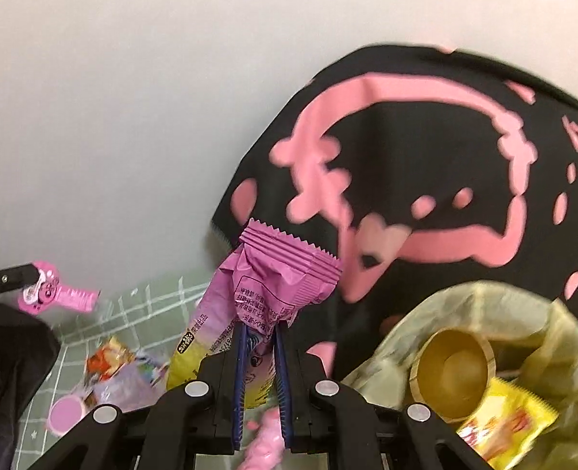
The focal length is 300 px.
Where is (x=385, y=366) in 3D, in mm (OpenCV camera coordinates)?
(68, 88, 183)

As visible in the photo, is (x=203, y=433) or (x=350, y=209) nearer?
(x=203, y=433)

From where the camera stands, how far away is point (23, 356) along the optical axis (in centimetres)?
28.8

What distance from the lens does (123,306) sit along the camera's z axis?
34.3 centimetres

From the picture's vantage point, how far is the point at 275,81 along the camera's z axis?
0.285 meters

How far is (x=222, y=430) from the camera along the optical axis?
0.197ft

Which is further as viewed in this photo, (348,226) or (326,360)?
(348,226)

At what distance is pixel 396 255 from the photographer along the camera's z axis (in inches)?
10.77

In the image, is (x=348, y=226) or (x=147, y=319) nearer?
(x=348, y=226)

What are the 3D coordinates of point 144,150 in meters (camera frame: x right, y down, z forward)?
(-0.151, -0.093, 0.284)

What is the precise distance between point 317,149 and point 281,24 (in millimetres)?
143

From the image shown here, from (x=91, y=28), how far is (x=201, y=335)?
31.5 centimetres

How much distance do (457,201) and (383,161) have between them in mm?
79

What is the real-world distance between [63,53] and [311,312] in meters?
0.370

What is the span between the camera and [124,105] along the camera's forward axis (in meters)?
0.254

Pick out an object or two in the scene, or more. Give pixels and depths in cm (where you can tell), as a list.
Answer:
- crumpled pink-and-yellow snack wrapper (258, 290): 11.3 cm
- lined trash bin (567, 396)

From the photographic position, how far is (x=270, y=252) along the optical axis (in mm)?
114

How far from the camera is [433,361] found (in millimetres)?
203
